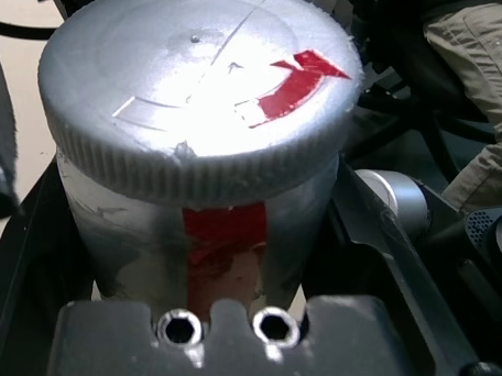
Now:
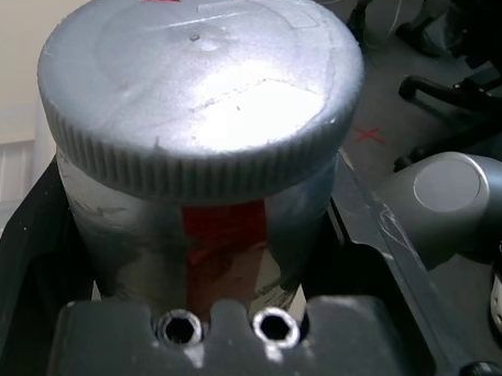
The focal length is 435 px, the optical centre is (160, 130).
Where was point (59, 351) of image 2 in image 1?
on the gripper
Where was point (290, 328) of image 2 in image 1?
on the gripper
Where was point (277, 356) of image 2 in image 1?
on the gripper
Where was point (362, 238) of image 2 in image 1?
on the gripper
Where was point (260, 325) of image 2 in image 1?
on the gripper
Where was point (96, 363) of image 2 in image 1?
on the gripper
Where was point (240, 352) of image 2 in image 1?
on the gripper
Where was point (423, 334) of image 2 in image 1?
on the gripper
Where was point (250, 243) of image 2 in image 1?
on the gripper
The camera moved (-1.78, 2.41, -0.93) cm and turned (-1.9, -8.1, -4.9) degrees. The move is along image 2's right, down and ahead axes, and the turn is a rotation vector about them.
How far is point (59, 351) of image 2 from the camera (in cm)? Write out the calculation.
In image 1: it moves with the camera, so can't triangulate
Estimated depth: about 5.9 cm
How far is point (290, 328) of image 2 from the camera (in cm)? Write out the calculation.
In image 1: it moves with the camera, so can't triangulate
Estimated depth: about 6.0 cm
